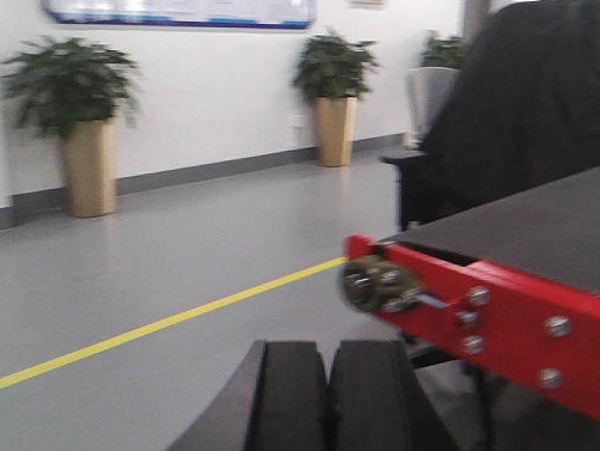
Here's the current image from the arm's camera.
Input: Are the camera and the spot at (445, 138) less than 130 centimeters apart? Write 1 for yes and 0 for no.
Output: 0
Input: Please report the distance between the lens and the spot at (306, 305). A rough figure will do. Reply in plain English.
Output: Estimated at 223 centimeters.
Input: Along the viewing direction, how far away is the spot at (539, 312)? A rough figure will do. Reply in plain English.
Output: Roughly 58 centimeters from the viewpoint.
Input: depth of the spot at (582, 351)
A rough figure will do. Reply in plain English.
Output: Roughly 55 centimeters.
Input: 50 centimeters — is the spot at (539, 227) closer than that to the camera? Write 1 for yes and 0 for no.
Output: 0
